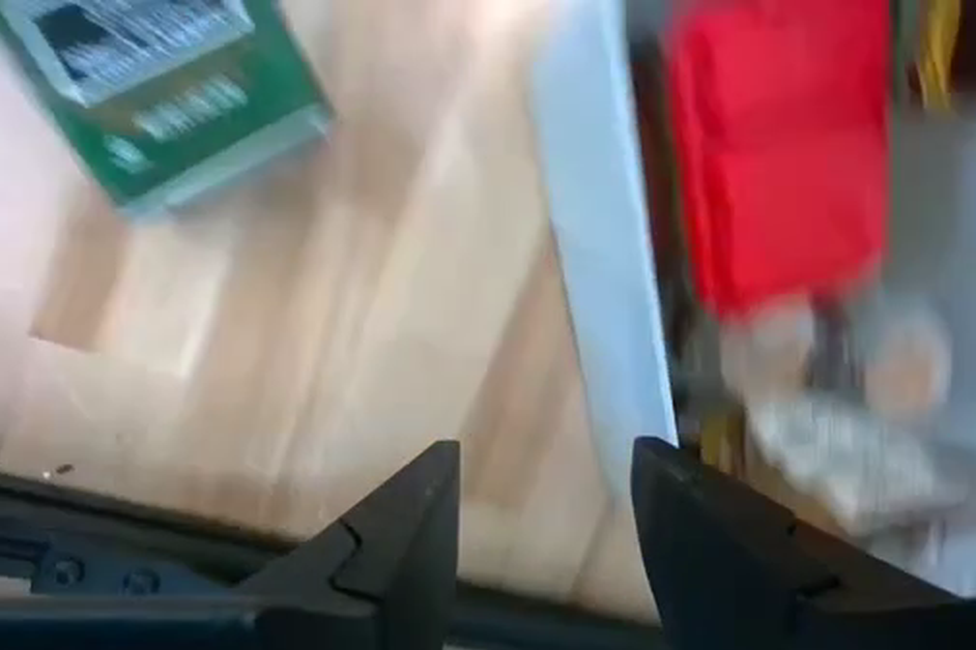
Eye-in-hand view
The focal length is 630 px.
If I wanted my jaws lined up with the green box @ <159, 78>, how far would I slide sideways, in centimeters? 8.6 cm left.
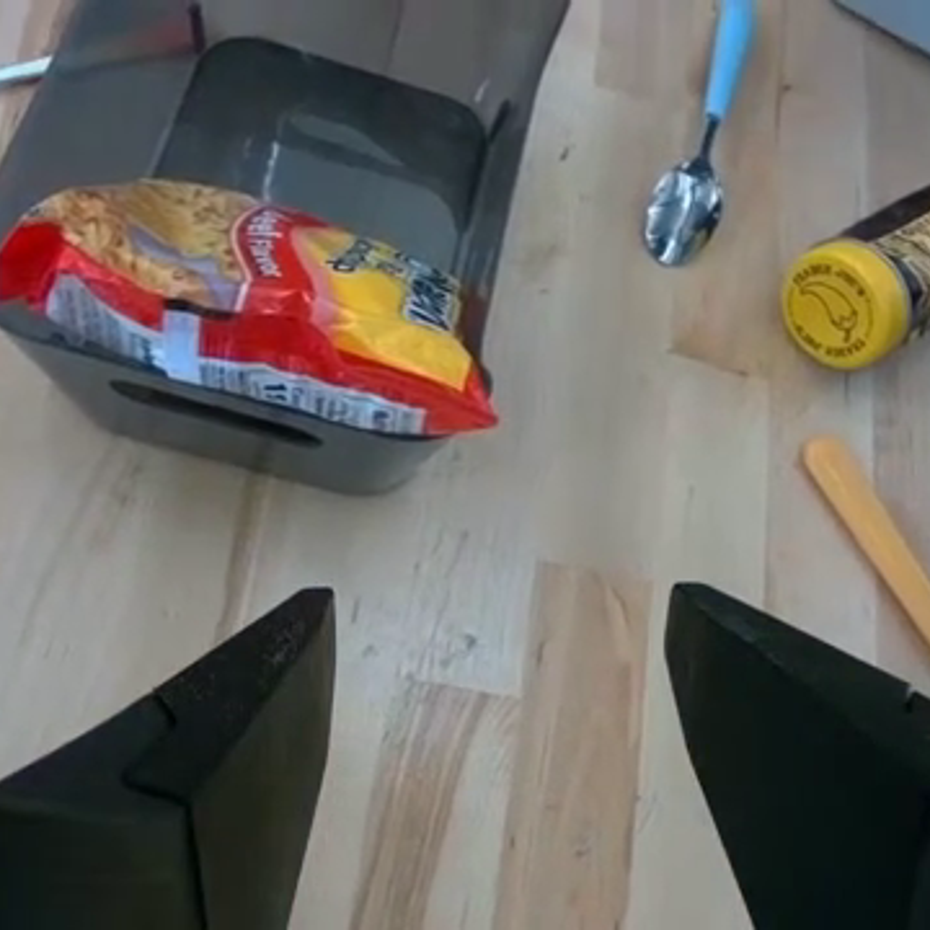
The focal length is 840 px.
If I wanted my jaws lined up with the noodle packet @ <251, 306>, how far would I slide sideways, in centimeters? 5.0 cm left.
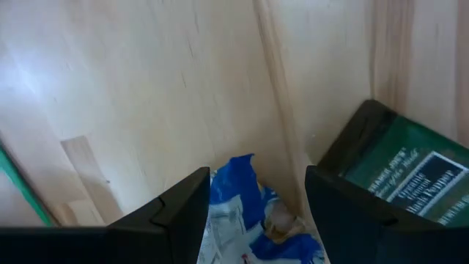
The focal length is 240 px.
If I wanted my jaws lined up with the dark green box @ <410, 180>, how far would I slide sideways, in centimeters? 8.3 cm right.
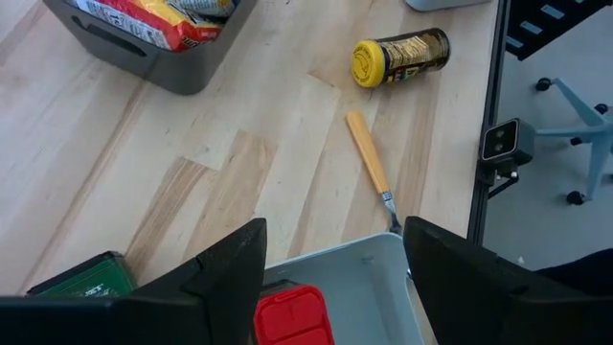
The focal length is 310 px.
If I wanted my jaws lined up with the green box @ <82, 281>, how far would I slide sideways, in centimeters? 17.2 cm left.
